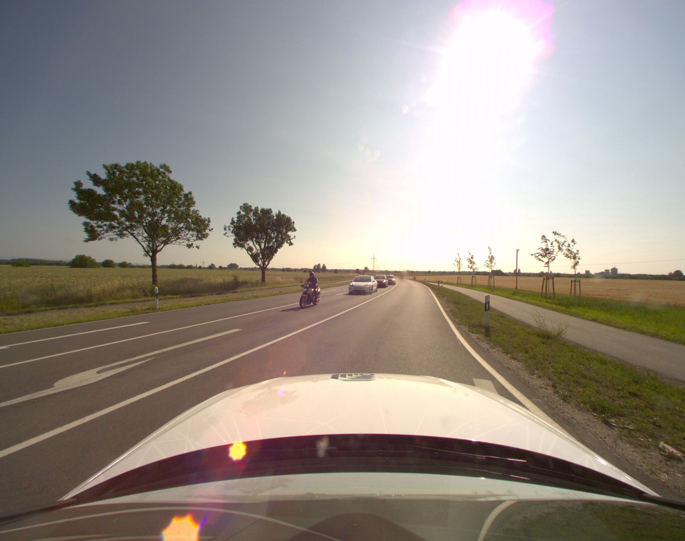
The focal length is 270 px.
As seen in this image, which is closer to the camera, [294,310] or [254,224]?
[294,310]

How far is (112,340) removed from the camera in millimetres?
6268

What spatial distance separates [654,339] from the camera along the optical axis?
7.30m

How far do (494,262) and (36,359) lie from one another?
3954 centimetres

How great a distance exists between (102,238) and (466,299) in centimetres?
2454

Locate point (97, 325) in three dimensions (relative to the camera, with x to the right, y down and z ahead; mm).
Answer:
(-7570, 1689, 8470)

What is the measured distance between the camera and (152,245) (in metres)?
20.4

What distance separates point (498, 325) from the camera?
7964mm

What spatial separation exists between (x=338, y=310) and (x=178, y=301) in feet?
36.9

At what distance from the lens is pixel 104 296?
17.3 metres

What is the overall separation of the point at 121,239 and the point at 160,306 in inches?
515

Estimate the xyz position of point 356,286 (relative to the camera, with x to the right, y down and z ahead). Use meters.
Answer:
(1.14, 1.24, 20.59)

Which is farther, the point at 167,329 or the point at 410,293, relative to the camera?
the point at 410,293

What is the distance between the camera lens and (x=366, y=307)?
12150mm

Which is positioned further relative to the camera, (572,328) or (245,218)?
(245,218)

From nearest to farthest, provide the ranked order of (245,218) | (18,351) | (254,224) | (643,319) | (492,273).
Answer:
(18,351) → (643,319) → (254,224) → (245,218) → (492,273)

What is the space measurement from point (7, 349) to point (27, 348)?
15.6 inches

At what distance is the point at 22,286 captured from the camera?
18.0 meters

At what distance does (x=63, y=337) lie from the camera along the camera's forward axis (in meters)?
6.73

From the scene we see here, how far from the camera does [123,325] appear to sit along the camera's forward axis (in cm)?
816

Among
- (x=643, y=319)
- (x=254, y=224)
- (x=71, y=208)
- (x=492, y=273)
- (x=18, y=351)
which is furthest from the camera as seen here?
(x=492, y=273)

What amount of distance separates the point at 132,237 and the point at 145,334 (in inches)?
649

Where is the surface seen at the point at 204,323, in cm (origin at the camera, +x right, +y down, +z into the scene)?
(-424, 162, 835)
